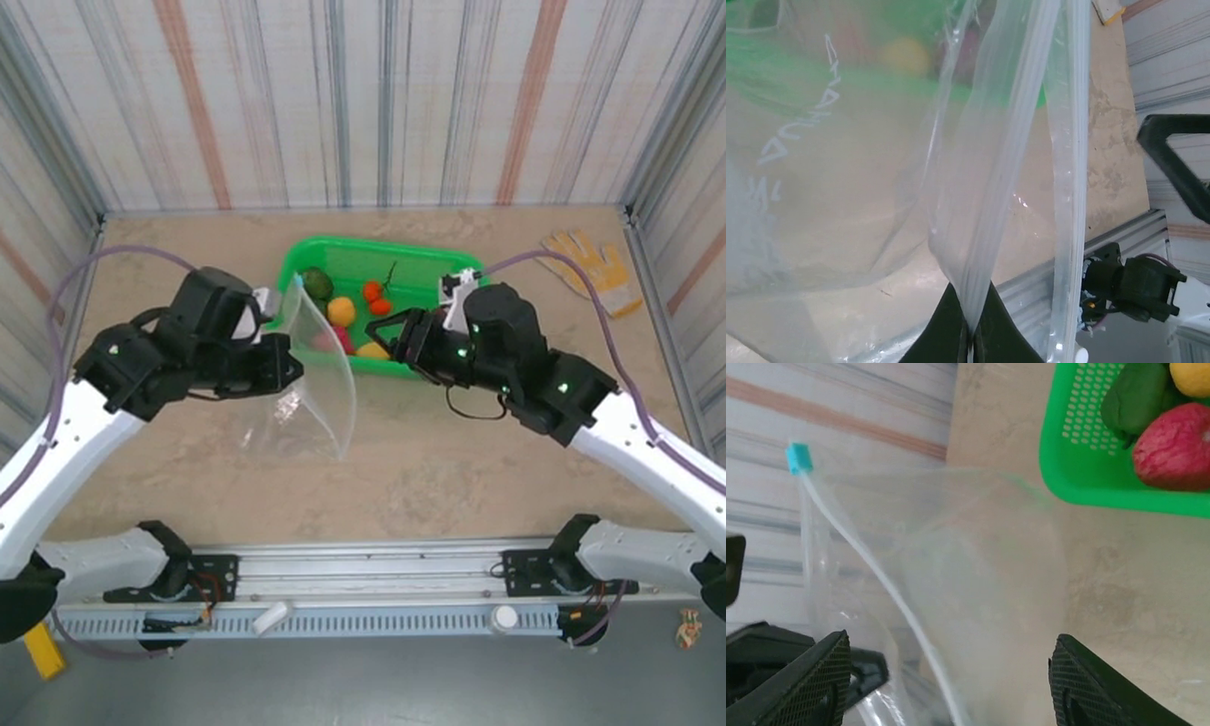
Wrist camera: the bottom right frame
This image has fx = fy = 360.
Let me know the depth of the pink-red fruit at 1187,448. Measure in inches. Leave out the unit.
11.0

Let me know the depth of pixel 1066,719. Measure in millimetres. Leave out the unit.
84

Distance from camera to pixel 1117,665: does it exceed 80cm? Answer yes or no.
No.

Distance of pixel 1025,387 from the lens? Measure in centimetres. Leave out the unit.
56.1

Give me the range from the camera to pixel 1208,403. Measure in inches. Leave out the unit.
13.0

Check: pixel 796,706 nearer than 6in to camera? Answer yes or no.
Yes.

